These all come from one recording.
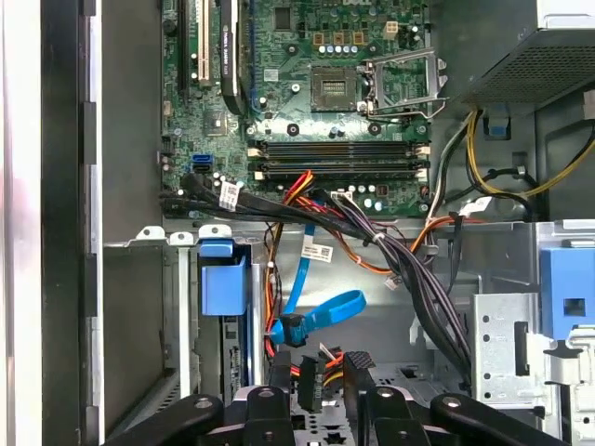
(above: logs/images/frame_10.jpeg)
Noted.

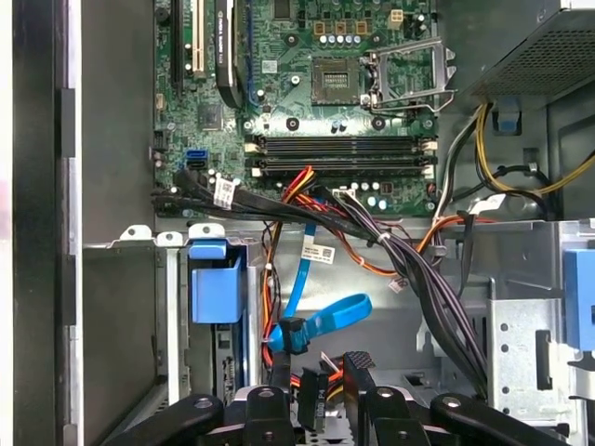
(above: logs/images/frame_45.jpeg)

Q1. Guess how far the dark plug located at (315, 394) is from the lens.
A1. roughly 6.2 in

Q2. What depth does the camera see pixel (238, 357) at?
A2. roughly 7.4 in

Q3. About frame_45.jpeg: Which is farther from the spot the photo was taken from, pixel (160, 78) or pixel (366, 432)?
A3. pixel (160, 78)

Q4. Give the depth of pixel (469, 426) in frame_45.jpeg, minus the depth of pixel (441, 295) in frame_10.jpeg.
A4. -6.0 in

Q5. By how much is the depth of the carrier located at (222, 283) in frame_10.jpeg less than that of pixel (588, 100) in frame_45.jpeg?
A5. 3.9 in

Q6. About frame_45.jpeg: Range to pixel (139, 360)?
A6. roughly 11.2 in

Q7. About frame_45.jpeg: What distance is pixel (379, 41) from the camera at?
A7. roughly 12.8 in

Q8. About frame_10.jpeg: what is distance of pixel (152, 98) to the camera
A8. roughly 12.5 in

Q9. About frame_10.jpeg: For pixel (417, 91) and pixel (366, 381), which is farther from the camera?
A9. pixel (417, 91)

